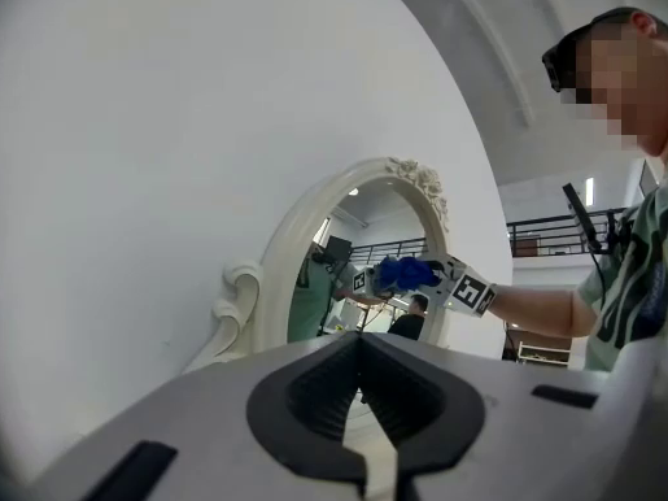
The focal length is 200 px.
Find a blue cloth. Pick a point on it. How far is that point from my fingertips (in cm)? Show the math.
Where the fingertips would meet: pixel (370, 326), depth ≈ 11.0 cm
Blue cloth: pixel (404, 274), depth ≈ 44.3 cm
Ahead = object depth - fingertip depth = 44.3 - 11.0 = 33.3 cm
Right of the fingertips ≈ 10.0 cm
Down from the fingertips ≈ 3.6 cm
Distance = √(ahead² + right² + down²) = √(33.3² + 10.0² + 3.6²) = 35.0 cm
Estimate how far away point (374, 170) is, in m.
0.41
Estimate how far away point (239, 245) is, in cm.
27.9
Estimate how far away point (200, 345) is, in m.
0.22
